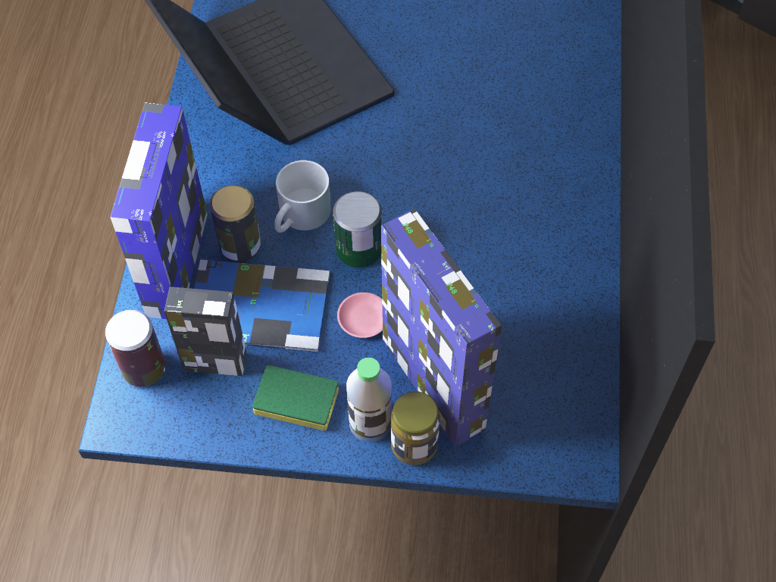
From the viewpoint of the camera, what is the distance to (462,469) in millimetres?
1696

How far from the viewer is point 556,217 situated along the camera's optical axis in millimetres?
1917

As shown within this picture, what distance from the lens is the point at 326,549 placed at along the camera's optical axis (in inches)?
95.99

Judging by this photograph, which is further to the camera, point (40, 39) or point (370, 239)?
point (40, 39)

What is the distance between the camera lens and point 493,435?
1.72 m

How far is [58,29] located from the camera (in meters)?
3.17

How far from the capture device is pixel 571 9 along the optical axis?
7.055 feet

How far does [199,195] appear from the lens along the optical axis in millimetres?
1855

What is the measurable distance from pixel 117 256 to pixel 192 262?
1.01 metres

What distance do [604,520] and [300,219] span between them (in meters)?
0.66

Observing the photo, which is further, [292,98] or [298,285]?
[292,98]

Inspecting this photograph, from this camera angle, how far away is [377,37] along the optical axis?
2.12 m

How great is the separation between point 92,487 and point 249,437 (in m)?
0.92

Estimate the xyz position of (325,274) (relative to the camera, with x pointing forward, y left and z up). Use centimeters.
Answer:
(185.3, 9.7, 2.5)

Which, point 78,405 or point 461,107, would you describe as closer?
point 461,107

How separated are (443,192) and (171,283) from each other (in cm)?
47.8

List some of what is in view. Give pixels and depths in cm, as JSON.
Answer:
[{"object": "box", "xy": [160, 207], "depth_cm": 163.4}, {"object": "can", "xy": [236, 223], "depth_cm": 177.9}]

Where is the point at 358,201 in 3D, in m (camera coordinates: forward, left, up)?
(1.801, 0.045, 0.136)
